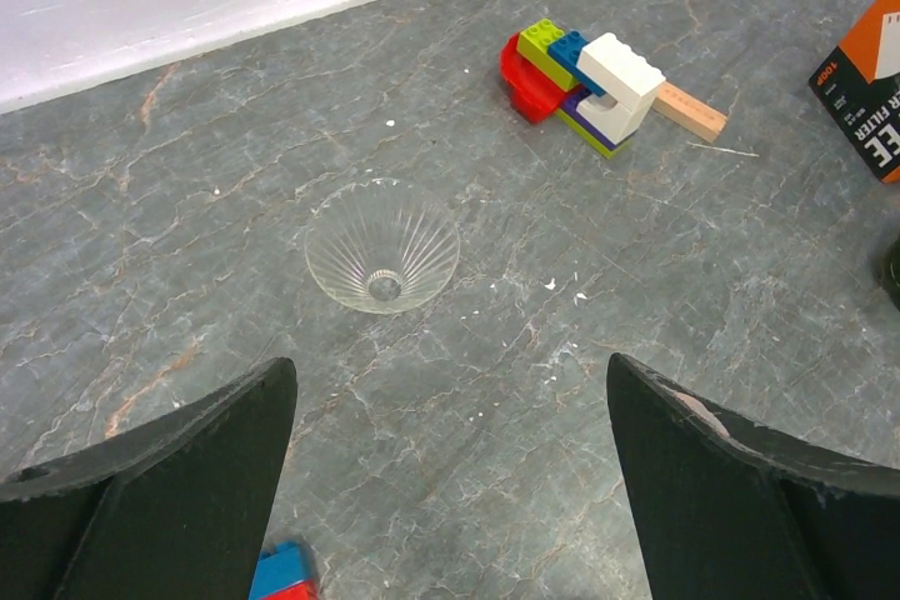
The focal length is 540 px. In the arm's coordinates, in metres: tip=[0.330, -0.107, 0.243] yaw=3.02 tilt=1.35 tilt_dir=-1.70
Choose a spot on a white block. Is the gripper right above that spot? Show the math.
White block: pixel (618, 69)
Going straight down, the gripper lands at: (430, 488)
Gap right in the picture ≈ 0.140 m
Gap up in the picture ≈ 0.302 m
Picture right, in the arm's axes = (cos(yaw), sin(yaw)) = (cos(3.02), sin(3.02)) = (-0.993, 0.121)
Picture up, in the arm's axes = (-sin(yaw), cos(yaw)) = (-0.121, -0.993)
Move = gap right × picture right + gap up × picture up = 0.140 × (-0.993, 0.121) + 0.302 × (-0.121, -0.993) = (-0.176, -0.283) m
Target = tip + move = (0.330, -0.107) + (-0.176, -0.283) = (0.154, -0.390) m
Length of the move = √((-0.176)² + (-0.283)²) = 0.333 m
Lined up (within 0.02 m)? 0.333 ≥ 0.02, so no
